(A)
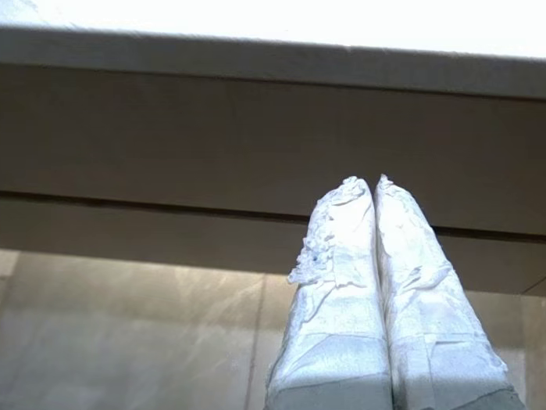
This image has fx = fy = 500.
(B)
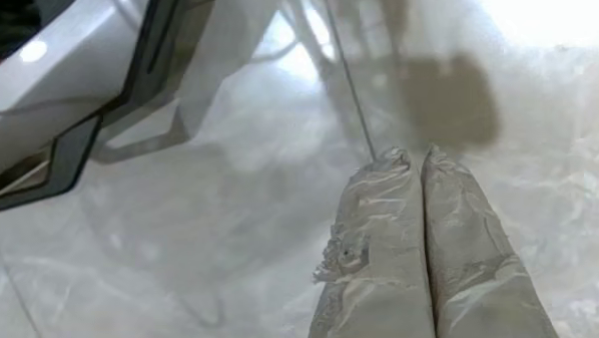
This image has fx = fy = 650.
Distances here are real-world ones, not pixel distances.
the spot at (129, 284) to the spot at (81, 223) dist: 11.2cm
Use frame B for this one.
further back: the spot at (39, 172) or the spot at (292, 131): the spot at (292, 131)
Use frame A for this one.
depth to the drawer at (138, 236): 79.8cm
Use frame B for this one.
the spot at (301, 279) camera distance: 89.4cm
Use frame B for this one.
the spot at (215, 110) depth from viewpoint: 86.2cm
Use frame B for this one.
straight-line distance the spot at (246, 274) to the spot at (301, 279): 7.9cm
